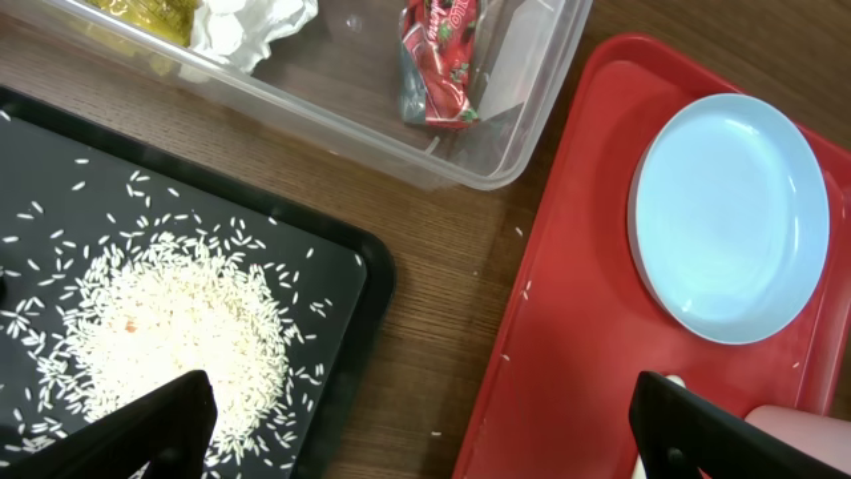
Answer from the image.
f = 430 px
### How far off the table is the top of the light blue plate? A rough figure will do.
~2 centimeters

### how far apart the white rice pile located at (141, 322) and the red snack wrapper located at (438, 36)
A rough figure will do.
~23 centimeters

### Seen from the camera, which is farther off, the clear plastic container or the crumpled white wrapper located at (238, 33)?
The clear plastic container

